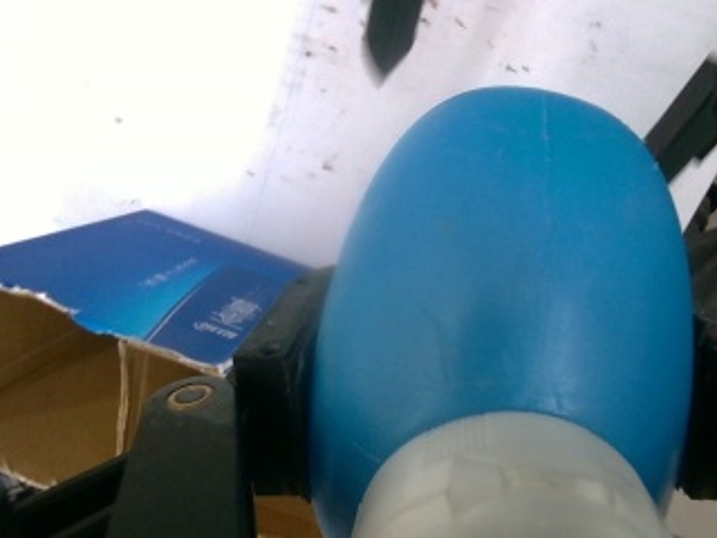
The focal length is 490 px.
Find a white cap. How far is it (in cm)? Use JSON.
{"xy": [509, 474], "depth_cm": 5.4}
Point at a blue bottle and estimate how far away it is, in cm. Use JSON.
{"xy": [509, 303], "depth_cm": 6.8}
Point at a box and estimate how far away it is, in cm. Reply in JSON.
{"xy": [113, 308], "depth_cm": 23.6}
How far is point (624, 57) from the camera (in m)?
0.324
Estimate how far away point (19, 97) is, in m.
0.352
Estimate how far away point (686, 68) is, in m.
0.324
